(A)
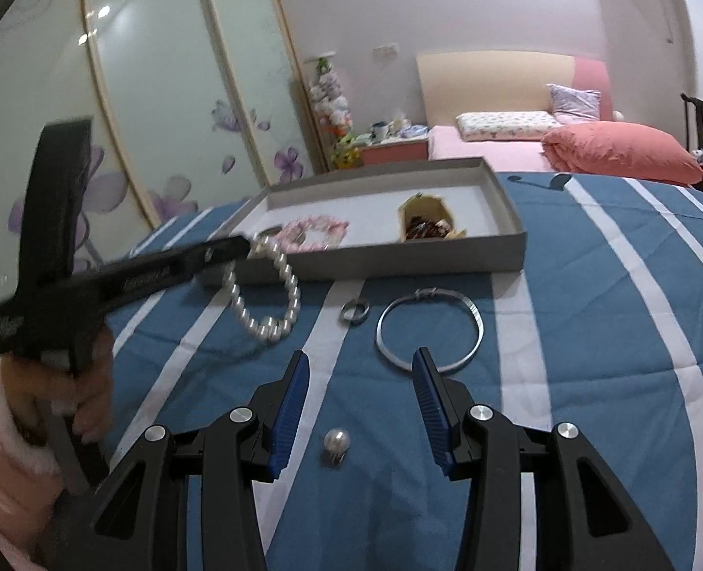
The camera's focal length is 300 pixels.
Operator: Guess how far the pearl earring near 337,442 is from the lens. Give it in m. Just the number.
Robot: 0.136
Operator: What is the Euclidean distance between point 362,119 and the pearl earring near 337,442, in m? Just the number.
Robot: 2.303
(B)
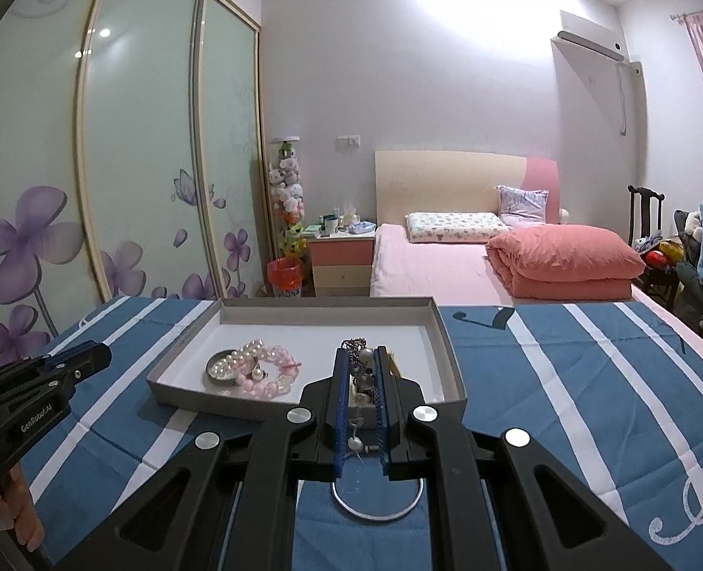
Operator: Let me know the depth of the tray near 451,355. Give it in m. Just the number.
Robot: 0.293
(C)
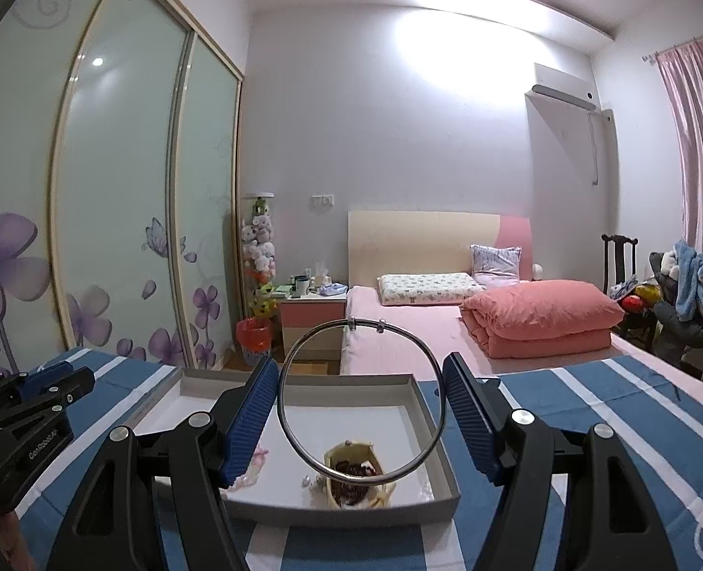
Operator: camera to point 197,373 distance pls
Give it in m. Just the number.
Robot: 0.367
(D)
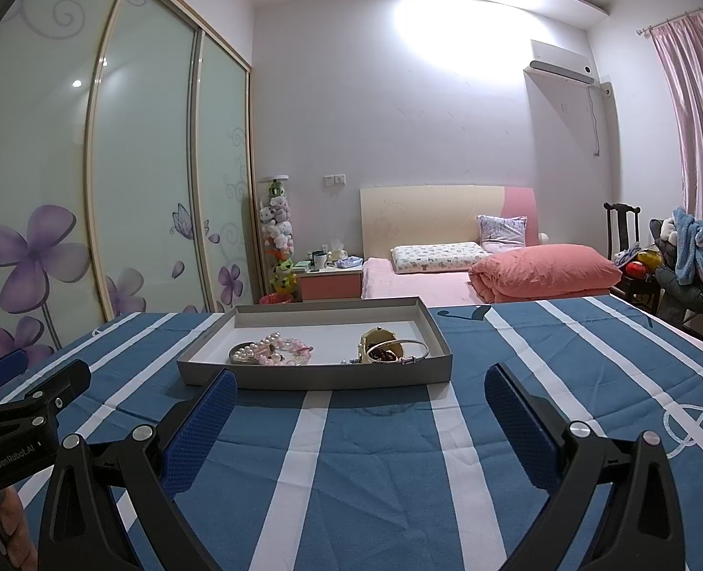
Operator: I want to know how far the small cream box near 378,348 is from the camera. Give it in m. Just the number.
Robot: 0.349
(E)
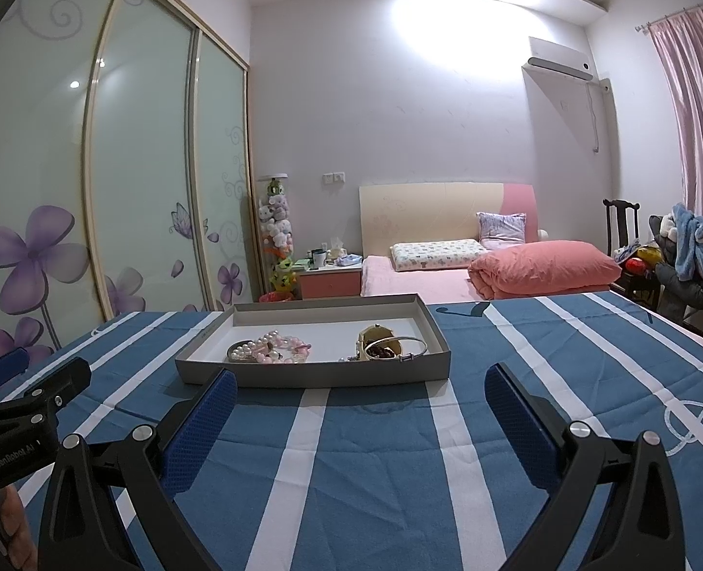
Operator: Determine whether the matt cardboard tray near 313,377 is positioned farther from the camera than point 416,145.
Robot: No
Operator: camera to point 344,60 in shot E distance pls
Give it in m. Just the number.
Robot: 1.970
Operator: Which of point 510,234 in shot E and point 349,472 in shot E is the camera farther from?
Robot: point 510,234 in shot E
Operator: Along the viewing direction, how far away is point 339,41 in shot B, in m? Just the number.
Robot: 1.731
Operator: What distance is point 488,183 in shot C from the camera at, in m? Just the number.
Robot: 2.090
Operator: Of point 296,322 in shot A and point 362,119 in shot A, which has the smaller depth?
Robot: point 296,322 in shot A
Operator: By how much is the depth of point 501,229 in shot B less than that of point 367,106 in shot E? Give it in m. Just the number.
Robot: 0.399
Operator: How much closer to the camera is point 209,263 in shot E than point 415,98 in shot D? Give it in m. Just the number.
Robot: 0.365
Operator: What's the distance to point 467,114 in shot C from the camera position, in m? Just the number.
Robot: 1.989
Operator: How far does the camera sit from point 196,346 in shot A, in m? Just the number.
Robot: 0.234
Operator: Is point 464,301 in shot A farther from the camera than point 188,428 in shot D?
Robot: Yes
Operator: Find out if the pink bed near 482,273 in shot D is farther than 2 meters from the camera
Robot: No
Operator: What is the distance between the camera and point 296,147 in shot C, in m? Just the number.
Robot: 2.094
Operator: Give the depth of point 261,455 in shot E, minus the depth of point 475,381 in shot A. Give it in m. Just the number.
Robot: 0.064
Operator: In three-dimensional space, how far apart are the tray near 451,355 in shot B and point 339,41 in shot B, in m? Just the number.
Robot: 2.425
